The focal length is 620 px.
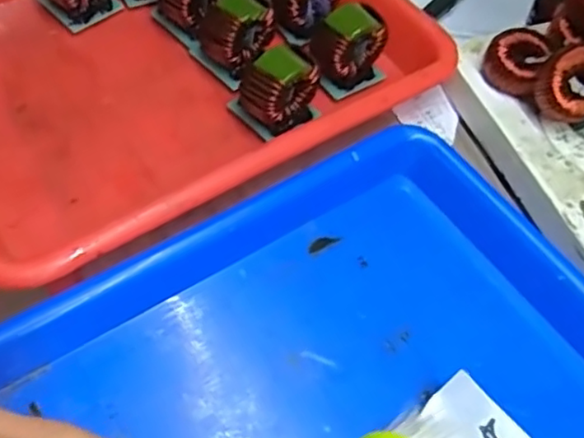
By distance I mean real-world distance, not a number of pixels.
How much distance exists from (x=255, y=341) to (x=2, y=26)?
29.4 centimetres

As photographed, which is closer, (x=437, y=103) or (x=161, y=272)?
(x=161, y=272)

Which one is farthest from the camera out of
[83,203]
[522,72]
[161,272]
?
[522,72]

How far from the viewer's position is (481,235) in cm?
37.4

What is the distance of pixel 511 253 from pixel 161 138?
0.734ft

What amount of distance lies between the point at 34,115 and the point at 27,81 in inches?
1.09

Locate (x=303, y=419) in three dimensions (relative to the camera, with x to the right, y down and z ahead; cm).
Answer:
(0.6, 10.2, 31.1)

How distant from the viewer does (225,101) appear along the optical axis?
42.7 cm

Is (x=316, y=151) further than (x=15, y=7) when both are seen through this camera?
No

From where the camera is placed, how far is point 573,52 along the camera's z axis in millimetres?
400

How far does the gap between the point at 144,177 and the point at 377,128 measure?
0.149 metres

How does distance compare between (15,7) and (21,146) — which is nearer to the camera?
(21,146)

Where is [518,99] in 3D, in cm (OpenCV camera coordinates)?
(14.8, -7.8, 43.2)

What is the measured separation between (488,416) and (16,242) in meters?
0.263

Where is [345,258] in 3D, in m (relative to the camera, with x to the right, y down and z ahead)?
(0.031, 0.024, 0.367)

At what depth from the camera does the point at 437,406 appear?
314 mm

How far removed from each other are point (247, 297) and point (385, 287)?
0.083m

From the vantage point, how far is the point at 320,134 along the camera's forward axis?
0.381m

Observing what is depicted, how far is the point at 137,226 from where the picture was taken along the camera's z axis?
0.323 meters

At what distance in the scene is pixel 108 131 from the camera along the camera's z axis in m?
0.395

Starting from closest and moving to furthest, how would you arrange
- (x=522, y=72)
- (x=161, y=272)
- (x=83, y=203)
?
1. (x=161, y=272)
2. (x=83, y=203)
3. (x=522, y=72)

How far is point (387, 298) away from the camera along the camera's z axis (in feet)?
1.179

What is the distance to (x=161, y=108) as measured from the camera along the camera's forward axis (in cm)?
41.5
